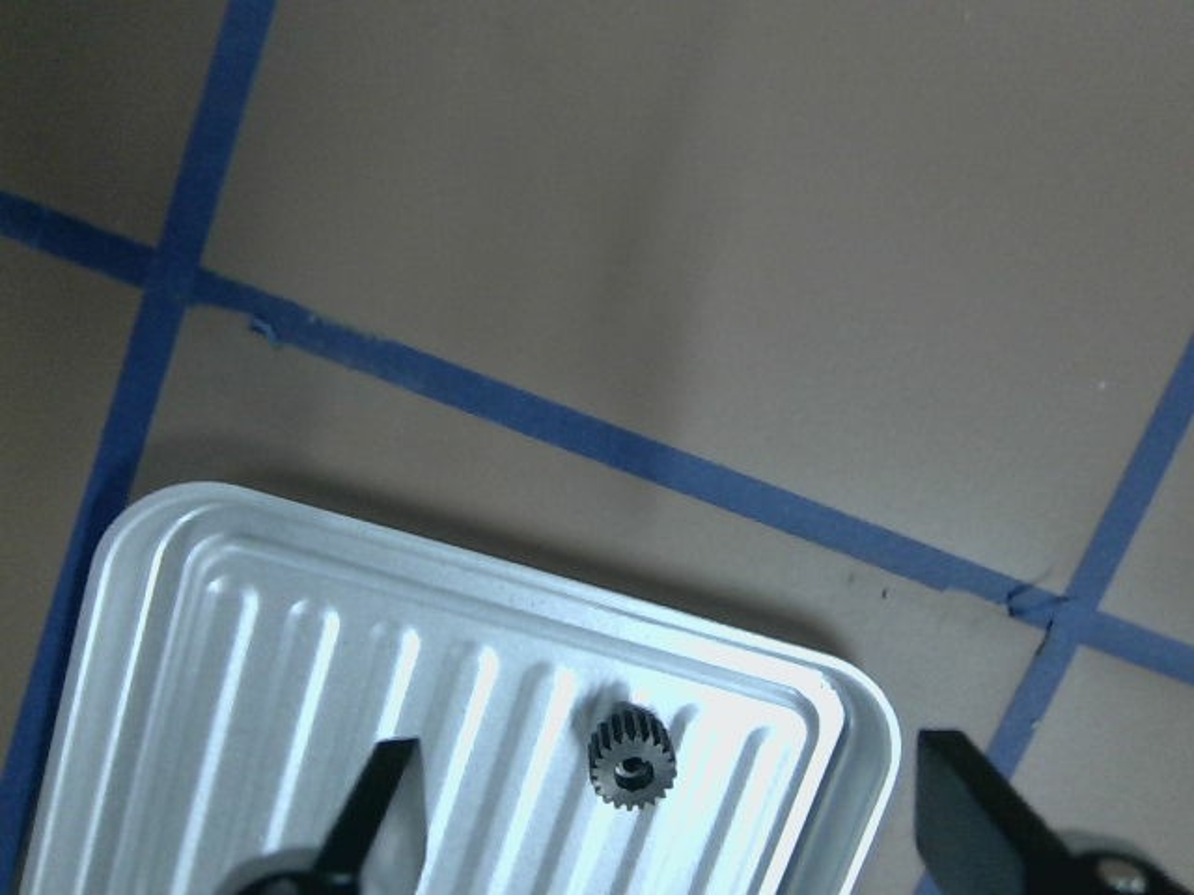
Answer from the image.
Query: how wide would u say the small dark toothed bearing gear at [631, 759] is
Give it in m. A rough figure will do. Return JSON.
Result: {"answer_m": 0.02}
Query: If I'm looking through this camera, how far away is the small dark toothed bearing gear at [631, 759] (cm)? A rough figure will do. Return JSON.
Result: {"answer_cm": 22}
